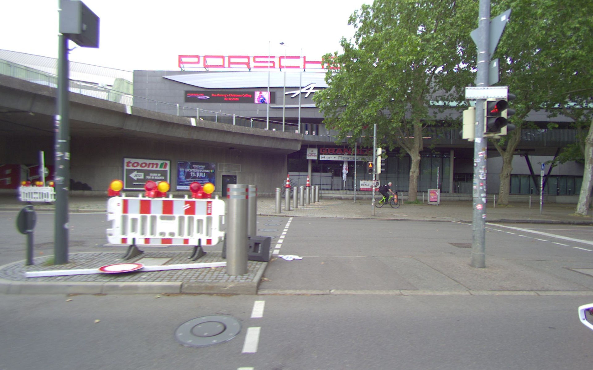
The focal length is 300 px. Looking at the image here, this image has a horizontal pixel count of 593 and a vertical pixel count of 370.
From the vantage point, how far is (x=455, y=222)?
12738 mm

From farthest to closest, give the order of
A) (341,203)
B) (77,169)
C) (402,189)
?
(402,189)
(77,169)
(341,203)

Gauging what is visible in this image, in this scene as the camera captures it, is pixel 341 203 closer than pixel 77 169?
Yes

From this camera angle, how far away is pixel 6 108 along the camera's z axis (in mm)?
17739

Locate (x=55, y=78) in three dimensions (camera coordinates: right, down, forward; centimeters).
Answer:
(-382, -164, 477)

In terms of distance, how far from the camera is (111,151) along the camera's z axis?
25.6 meters

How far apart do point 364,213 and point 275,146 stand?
51.4 ft

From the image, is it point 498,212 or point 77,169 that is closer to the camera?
point 498,212

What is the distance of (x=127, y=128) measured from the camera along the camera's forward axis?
22776 millimetres

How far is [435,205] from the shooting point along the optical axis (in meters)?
21.1

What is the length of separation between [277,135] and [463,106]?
76.8 ft

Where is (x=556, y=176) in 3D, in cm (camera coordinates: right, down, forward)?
(3568, -147, 4219)

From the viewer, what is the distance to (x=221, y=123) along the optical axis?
25690 millimetres

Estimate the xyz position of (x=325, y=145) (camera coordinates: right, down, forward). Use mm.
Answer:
(2841, -4363, 32950)

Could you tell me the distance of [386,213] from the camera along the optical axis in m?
16.2

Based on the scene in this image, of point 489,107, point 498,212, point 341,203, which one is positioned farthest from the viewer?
point 341,203

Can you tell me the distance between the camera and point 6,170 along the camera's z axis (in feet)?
84.6

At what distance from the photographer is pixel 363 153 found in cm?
3182

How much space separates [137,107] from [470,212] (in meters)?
22.3

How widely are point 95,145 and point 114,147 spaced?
1.55 m

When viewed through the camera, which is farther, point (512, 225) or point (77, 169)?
point (77, 169)

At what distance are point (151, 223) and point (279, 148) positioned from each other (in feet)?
73.6

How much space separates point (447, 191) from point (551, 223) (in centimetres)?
1727
